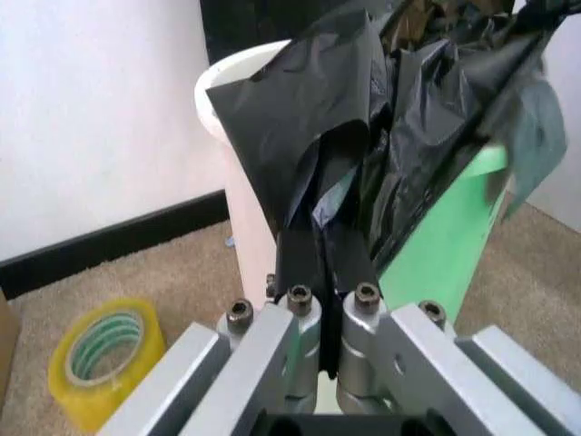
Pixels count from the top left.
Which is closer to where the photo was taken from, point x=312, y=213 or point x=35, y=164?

Looks like point x=312, y=213.

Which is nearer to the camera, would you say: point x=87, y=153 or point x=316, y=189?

Point x=316, y=189 is closer to the camera.

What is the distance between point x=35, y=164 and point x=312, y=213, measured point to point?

I'd say 49 cm.

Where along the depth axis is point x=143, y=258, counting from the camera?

Depth: 52 cm.

